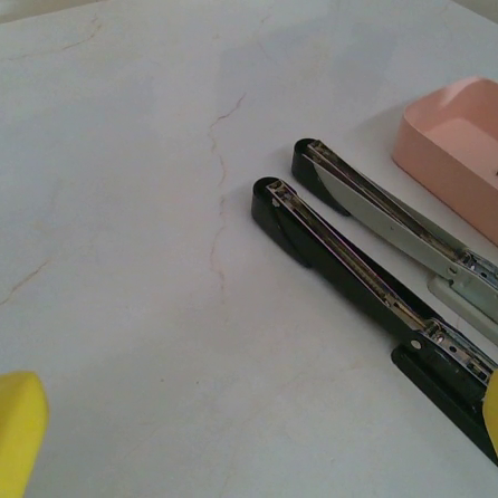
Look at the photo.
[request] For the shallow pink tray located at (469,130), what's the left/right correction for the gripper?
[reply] Right: 19.8 centimeters.
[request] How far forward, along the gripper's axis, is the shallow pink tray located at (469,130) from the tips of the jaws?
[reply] 34.8 centimeters.
